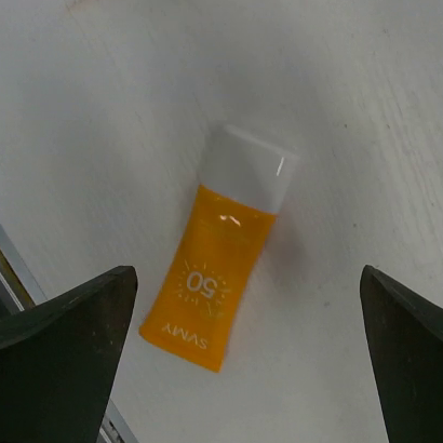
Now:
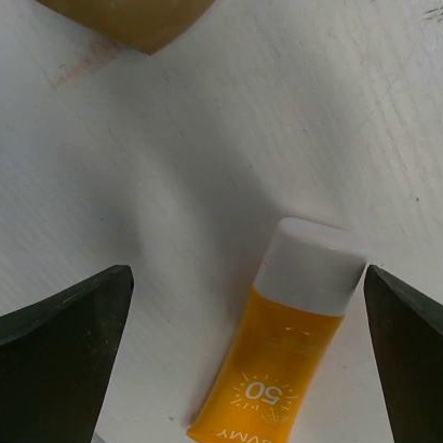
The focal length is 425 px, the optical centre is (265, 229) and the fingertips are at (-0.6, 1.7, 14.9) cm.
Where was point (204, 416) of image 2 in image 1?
[153, 309]
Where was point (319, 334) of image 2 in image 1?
[251, 226]
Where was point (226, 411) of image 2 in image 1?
[170, 302]
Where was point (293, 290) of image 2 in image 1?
[230, 181]
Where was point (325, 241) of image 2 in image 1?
[263, 144]
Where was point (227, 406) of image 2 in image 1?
[171, 297]
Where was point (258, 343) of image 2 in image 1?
[197, 229]
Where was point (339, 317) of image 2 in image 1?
[273, 215]
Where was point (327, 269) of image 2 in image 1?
[263, 166]
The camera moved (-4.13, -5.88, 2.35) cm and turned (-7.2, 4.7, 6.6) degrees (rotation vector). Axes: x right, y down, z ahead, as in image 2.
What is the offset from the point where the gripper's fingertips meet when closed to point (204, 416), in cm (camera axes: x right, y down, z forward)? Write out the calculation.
Match in image 1: (153, 309)
Lens distortion: small
Corrected for the turn = (153, 309) rotated by (7.2, -4.7, -6.6) degrees = (124, 270)
Shift in y = 270 - 416 = -146 px
Pixels from centre = 270 - 229 = 41 px
Depth = (focal length * move down - pixels from centre * move ahead) / shift = (425 * (-5.88) - 41 * 2.35) / (-146) = (-2499 - 96.35) / (-146) = -2595.35 / (-146) = 17.8 cm
Right of the camera = (x - centre x) * depth / focal length = (204 - 265) * 17.8 / 425 = -2.6 cm
Down from the camera = (y - centre y) * depth / focal length = (416 - 229) * 17.8 / 425 = 7.8 cm
Offset = (right, down, depth) - fingertips = (-2.6, 7.8, 17.8) - (-0.6, 1.7, 14.9) = (-2.0, 6.1, 2.9) cm
If I closed now, would that point be between the fingertips? no
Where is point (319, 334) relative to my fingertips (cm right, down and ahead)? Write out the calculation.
Match in image 1: (251, 226)
Lens distortion: small
Corrected for the turn = (251, 226) rotated by (7.2, -4.7, -6.6) degrees = (212, 176)
Shift in y = 176 - 334 = -158 px
Pixels from centre = 176 - 229 = -53 px
Depth = (focal length * move down - pixels from centre * move ahead) / shift = (425 * (-5.88) - (-53) * 2.35) / (-158) = (-2499 - (-124.55)) / (-158) = -2374.45 / (-158) = 15.0 cm
Right of the camera = (x - centre x) * depth / focal length = (319 - 265) * 15.0 / 425 = 1.9 cm
Down from the camera = (y - centre y) * depth / focal length = (334 - 229) * 15.0 / 425 = 3.7 cm
Offset = (right, down, depth) - fingertips = (1.9, 3.7, 15.0) - (-0.6, 1.7, 14.9) = (2.5, 2.0, 0.1) cm
If I closed now, would that point be between the fingertips? maybe
